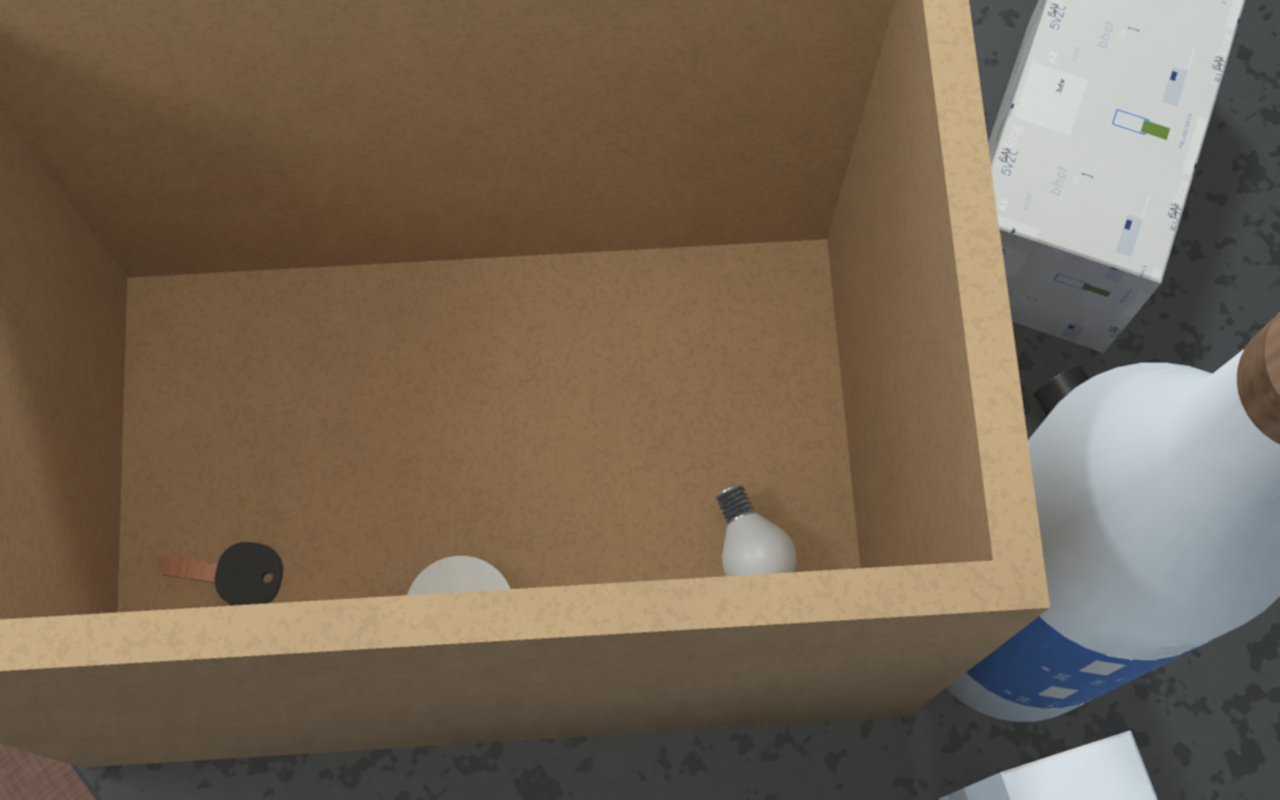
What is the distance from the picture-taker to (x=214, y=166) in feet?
1.904

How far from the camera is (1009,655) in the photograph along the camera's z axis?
0.535 meters

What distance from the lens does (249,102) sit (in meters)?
0.538

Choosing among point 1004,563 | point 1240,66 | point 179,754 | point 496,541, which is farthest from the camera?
point 1240,66

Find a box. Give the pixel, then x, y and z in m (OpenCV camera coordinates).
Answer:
(1102,154), at (0.164, -0.087, 0.607)

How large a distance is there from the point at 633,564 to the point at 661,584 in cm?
22.3

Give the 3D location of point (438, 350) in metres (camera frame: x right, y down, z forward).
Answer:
(-0.078, -0.019, 0.662)

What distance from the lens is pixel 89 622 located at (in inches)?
16.20

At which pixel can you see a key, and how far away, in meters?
[233,572], 0.632 meters

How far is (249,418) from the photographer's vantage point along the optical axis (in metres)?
0.653

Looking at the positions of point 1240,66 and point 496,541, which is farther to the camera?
point 1240,66

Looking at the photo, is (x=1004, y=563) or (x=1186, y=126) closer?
(x=1004, y=563)

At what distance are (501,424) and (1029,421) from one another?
0.203 m

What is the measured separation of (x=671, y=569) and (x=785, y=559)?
47 mm

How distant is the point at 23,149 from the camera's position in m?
0.554

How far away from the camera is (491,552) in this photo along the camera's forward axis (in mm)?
638

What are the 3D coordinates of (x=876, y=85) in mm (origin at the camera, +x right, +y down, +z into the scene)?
(75, -100, 543)

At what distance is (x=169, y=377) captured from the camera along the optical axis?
2.157ft

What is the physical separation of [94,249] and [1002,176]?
1.083 ft
